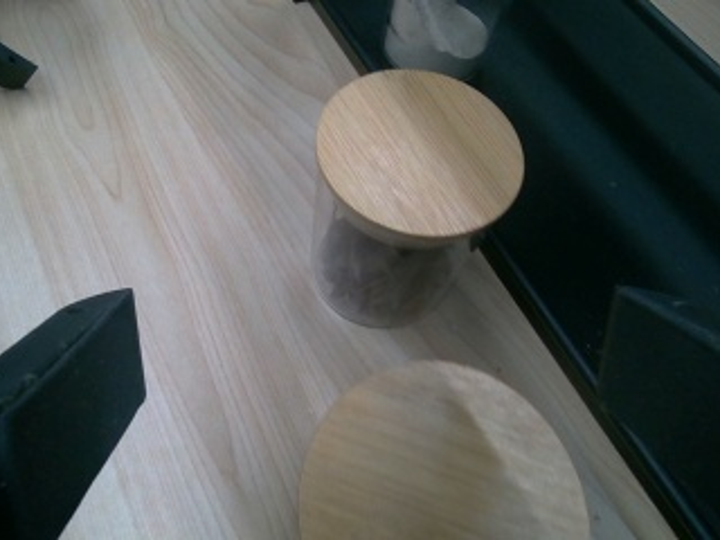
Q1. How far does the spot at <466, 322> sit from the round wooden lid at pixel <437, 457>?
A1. 12 centimeters.

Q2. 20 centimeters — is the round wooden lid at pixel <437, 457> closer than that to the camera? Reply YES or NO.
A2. YES.

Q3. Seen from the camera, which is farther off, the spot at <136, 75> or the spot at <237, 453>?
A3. The spot at <136, 75>.

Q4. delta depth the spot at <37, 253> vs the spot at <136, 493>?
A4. 4 centimeters.

